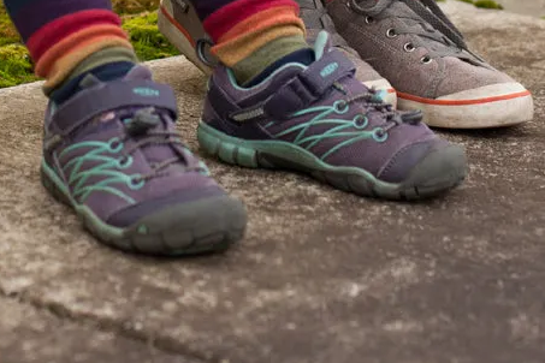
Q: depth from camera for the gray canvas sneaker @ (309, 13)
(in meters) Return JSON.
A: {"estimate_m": 1.65}
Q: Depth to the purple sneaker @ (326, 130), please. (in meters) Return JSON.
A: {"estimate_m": 1.49}
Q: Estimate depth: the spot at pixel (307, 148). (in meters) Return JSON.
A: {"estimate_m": 1.49}
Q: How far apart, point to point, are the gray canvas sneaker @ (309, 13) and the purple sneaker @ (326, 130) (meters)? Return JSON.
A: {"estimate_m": 0.18}
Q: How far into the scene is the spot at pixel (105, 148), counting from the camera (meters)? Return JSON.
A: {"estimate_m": 1.41}
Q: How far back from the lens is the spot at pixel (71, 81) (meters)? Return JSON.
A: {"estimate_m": 1.44}
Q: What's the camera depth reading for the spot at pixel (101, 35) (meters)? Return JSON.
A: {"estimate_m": 1.45}
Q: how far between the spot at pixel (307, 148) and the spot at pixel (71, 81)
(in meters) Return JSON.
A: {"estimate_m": 0.17}
